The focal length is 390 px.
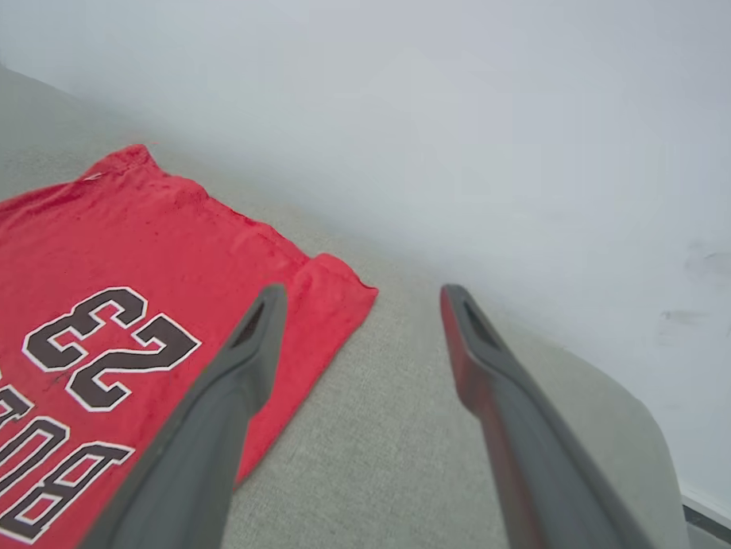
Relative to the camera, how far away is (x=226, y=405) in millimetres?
72

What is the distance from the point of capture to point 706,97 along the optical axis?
1.234 ft

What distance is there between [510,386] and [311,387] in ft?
0.804

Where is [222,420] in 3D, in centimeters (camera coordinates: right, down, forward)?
(-2.6, 2.7, 7.0)

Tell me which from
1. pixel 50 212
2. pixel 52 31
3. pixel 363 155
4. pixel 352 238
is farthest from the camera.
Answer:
pixel 52 31

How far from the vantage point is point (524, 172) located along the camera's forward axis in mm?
489

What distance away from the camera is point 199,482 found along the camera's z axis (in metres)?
0.060

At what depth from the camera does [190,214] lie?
1.306 feet

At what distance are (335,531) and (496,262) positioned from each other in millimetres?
435

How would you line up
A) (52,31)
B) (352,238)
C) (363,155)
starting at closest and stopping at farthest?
1. (352,238)
2. (363,155)
3. (52,31)

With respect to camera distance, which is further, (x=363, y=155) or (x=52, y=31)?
(x=52, y=31)

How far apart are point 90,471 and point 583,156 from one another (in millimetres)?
543

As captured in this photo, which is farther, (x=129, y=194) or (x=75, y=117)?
(x=75, y=117)

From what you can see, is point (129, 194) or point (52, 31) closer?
point (129, 194)

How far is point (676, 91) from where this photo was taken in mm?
384

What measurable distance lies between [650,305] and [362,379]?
43.4cm

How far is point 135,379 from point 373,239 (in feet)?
1.430

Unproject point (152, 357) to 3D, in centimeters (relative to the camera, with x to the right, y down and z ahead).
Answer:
(-15.8, 6.1, 28.0)

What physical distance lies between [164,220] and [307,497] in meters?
0.291

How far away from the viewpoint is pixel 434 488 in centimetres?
27.9

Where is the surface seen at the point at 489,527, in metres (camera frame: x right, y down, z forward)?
(0.089, 0.181, 0.274)

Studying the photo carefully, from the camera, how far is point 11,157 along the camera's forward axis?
382mm

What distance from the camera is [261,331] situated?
8.9cm
